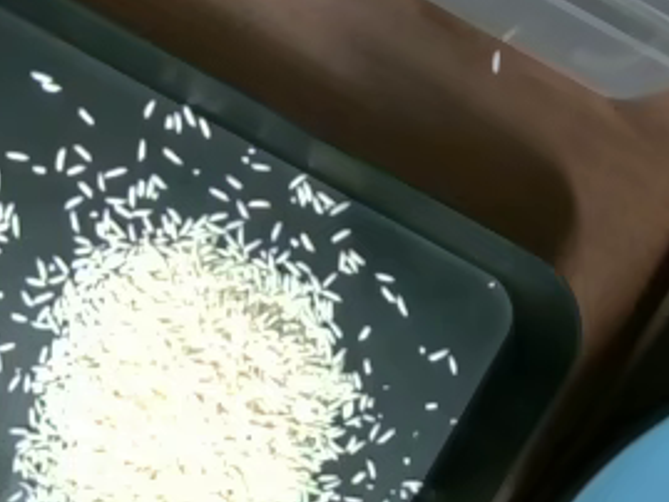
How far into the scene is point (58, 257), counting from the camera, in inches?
10.2 in
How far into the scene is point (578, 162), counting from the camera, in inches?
10.3 in
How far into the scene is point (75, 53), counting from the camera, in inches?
10.2 in
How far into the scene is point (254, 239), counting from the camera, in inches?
10.2 in
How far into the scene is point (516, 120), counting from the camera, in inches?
10.3 in
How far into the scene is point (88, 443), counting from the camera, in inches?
10.3 in
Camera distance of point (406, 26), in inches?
10.3 in
